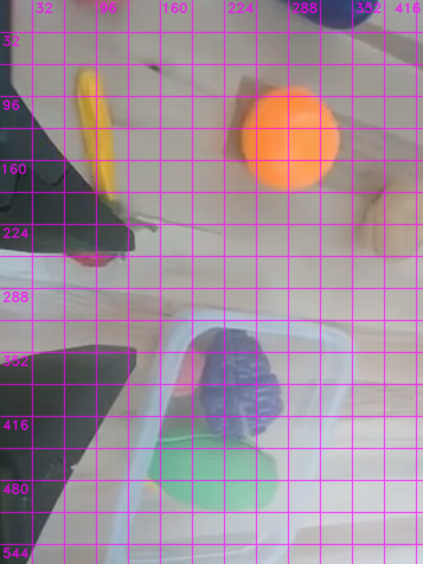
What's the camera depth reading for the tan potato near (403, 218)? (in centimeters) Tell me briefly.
Roughly 31.1 centimetres.

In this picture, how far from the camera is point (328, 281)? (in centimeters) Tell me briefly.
I'd estimate 34.3 centimetres.

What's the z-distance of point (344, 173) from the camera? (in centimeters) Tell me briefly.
32.0 centimetres from the camera.

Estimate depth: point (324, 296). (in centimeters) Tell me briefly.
The camera is 34.6 centimetres from point (324, 296).

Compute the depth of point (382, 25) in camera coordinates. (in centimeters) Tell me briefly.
About 29.6 centimetres.

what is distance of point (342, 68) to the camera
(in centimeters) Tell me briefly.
Roughly 29.5 centimetres from the viewpoint.

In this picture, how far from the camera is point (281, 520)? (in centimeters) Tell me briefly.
It's 33.0 centimetres away.

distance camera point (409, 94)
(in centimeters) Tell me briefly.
32.1 centimetres.

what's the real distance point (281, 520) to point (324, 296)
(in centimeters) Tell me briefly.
Roughly 14.8 centimetres in a straight line.

